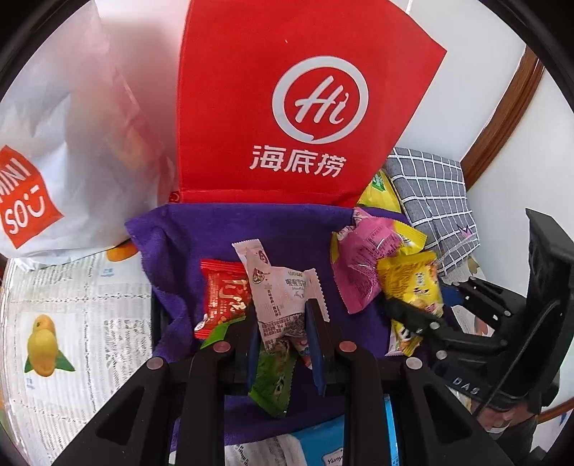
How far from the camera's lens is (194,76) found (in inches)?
4.17

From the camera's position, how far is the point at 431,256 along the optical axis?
14.9 cm

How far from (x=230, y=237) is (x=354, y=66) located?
20.0cm

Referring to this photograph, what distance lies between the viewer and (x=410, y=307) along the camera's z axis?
143mm

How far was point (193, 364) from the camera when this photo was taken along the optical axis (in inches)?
2.54

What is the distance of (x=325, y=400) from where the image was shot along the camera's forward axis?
0.519 feet

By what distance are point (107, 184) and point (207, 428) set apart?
0.582ft

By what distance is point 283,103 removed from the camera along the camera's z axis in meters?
0.143

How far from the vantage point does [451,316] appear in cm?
21.7

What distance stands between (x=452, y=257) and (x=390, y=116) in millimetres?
268

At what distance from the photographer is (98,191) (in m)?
0.123

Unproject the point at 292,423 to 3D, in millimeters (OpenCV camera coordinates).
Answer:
(7, 123, 120)

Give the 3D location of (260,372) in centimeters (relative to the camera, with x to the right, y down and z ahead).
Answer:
(-1.4, 8.1, 12.9)

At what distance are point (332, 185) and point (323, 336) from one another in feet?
0.629

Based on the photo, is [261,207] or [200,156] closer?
[200,156]

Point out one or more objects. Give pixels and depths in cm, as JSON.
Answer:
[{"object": "white packet", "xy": [283, 301], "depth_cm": 11.3}]

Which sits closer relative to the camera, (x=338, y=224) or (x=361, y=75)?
(x=361, y=75)

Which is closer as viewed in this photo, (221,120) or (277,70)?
(277,70)
